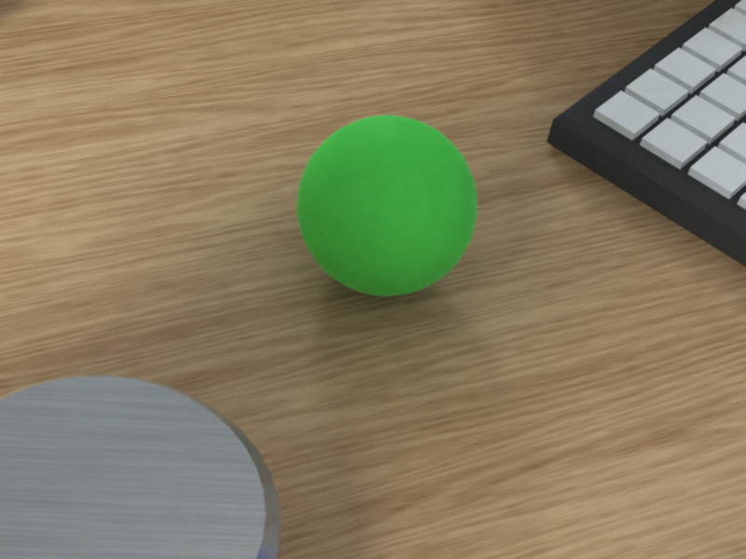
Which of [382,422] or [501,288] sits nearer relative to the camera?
[382,422]

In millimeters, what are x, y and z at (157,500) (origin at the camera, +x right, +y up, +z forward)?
(-49, -51, 332)

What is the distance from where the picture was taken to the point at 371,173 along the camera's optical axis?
15.78 inches

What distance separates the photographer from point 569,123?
1.596 ft

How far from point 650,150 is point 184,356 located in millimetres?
173

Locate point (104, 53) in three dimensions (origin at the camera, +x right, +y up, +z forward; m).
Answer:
(-0.092, 0.078, 0.499)

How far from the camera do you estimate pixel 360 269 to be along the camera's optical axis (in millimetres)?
409

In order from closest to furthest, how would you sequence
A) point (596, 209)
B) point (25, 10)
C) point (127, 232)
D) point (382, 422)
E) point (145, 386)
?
point (145, 386) → point (382, 422) → point (127, 232) → point (596, 209) → point (25, 10)

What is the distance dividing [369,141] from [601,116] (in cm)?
11.3

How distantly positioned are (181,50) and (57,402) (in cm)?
19.2

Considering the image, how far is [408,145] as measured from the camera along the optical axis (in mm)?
405

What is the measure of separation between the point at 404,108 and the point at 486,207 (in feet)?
0.17

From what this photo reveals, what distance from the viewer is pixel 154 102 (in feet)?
1.59

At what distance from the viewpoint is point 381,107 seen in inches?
19.67

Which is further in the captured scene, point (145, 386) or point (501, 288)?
point (501, 288)

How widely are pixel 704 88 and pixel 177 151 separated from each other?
7.20 inches

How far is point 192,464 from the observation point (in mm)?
341

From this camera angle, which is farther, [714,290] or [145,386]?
[714,290]

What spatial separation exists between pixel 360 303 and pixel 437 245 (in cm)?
3.8

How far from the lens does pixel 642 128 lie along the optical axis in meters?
0.48

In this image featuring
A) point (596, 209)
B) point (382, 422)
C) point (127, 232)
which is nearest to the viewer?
point (382, 422)

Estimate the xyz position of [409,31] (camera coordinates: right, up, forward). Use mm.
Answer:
(13, 91, 533)

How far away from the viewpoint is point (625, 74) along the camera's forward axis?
1.670 feet
